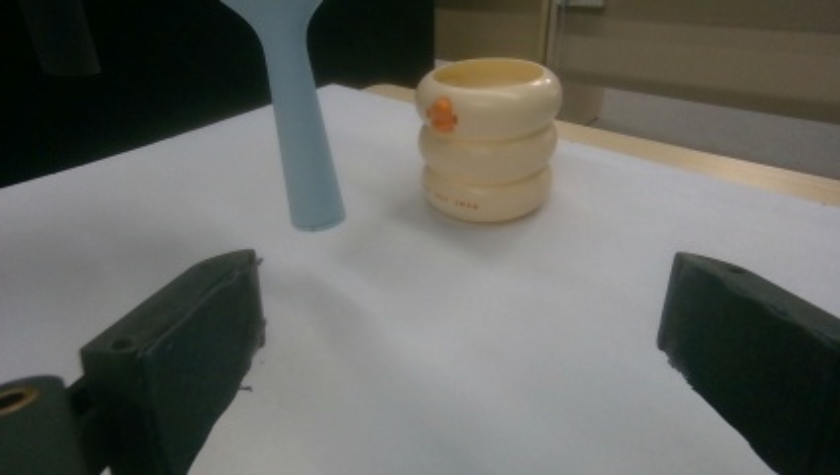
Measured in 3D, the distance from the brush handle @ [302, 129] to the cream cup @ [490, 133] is 0.123 m.
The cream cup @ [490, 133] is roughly 0.097 m across.
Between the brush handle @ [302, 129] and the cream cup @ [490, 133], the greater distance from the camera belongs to the cream cup.
